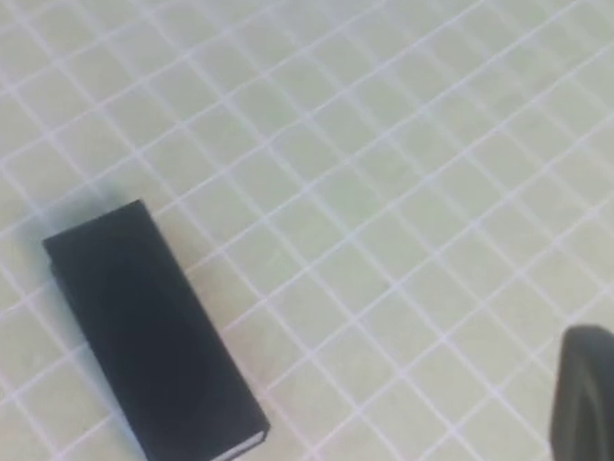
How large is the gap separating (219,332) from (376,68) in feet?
0.84

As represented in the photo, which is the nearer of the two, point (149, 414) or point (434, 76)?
point (149, 414)

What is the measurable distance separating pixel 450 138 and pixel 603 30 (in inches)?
7.12

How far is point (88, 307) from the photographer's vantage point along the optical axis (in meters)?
0.51

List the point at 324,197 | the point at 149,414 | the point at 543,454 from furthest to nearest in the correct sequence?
the point at 324,197
the point at 543,454
the point at 149,414

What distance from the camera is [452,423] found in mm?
545

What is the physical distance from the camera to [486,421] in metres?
0.55

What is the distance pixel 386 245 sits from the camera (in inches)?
23.61

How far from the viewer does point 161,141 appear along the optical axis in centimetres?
61.8

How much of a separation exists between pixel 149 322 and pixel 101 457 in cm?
8.7

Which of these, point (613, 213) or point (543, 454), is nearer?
point (543, 454)

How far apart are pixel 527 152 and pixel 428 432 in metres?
0.24

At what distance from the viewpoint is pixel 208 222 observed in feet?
1.95

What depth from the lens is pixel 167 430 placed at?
482 millimetres

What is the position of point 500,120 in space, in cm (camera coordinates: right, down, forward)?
(15.2, -8.7, 65.9)

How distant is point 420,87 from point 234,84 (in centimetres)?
14.7

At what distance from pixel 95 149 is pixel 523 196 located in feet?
1.05

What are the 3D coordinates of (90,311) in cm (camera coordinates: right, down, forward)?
(-13.2, 5.0, 51.0)

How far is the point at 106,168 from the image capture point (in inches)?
23.75

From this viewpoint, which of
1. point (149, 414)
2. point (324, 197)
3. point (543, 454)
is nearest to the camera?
point (149, 414)

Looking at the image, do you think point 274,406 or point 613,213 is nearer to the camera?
point 274,406

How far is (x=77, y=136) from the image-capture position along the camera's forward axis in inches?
24.11

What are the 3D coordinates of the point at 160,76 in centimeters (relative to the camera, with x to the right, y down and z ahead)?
(-11.3, -11.8, 64.4)
